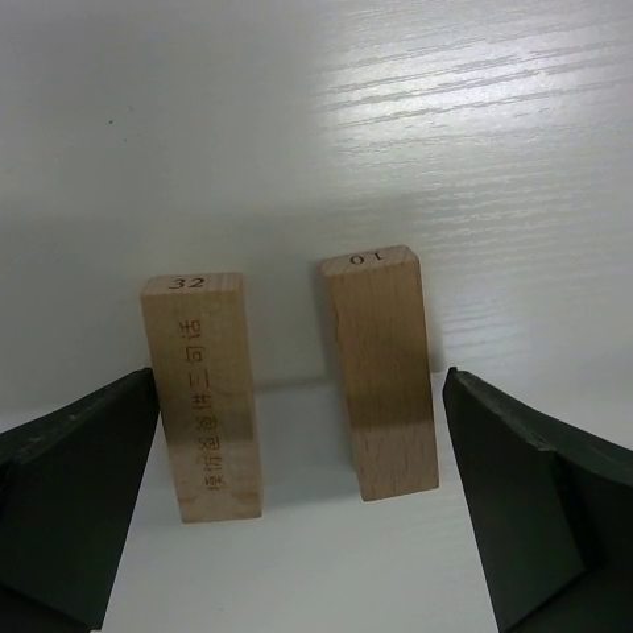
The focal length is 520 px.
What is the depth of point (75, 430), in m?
0.10
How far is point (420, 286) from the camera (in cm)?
13.2
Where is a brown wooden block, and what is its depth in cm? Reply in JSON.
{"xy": [376, 284], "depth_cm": 13.1}
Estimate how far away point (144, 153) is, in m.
0.13
